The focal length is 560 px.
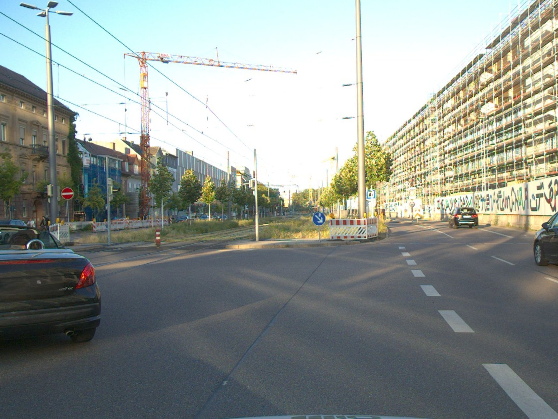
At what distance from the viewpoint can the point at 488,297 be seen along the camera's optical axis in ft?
31.9

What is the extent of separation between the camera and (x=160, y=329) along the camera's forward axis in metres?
7.49

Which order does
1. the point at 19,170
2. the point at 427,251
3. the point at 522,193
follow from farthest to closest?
the point at 19,170, the point at 522,193, the point at 427,251

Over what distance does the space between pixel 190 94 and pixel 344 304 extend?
62.4ft

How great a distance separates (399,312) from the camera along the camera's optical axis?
852 centimetres

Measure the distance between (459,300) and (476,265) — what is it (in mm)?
6223

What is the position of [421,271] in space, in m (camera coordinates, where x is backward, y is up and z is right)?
(-13.84, -1.47, 3.53)

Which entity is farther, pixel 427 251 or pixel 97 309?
pixel 427 251

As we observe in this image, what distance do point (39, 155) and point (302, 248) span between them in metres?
51.3

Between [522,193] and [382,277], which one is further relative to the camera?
[522,193]

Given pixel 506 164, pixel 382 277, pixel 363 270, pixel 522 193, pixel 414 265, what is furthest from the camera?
pixel 506 164

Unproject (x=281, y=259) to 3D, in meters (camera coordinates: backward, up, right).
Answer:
(-18.08, -1.52, 0.07)

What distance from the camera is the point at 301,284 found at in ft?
39.0

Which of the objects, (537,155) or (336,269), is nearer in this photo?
(336,269)

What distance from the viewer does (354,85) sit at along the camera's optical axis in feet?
92.0

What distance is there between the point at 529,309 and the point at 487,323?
1451 mm

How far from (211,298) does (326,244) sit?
15.1 meters

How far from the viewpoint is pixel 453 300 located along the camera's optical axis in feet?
30.8

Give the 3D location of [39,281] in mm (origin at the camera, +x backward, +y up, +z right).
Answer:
(-6045, -717, -2512)

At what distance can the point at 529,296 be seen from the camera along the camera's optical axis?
31.5ft

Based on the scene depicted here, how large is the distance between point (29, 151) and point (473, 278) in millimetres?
62306

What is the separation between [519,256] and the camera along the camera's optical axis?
1769 cm

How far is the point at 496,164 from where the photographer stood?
6576cm
